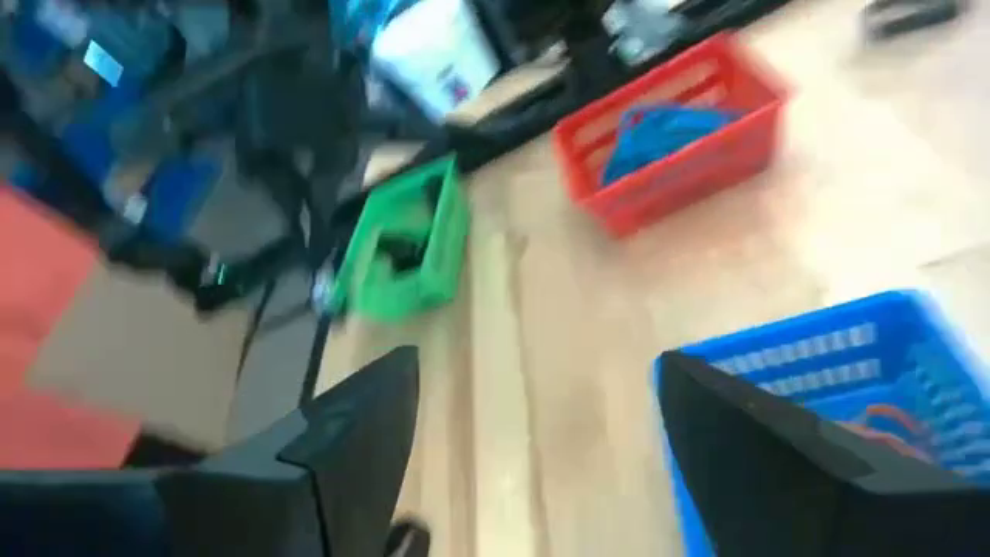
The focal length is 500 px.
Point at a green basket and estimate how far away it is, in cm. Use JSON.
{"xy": [390, 293], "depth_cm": 44.4}
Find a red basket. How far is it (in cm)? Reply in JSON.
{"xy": [709, 78], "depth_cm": 40.3}
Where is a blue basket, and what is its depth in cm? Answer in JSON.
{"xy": [863, 353], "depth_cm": 23.0}
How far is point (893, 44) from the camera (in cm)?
36.5
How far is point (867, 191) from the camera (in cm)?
30.8
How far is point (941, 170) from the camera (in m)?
0.290
